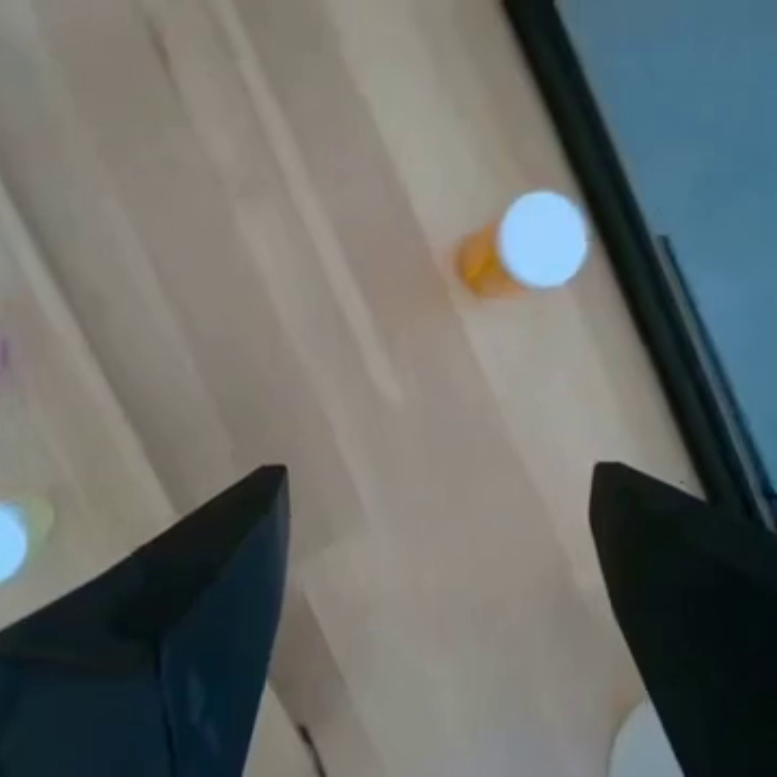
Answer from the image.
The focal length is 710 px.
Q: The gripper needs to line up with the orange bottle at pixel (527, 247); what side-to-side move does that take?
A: right by 6.4 cm
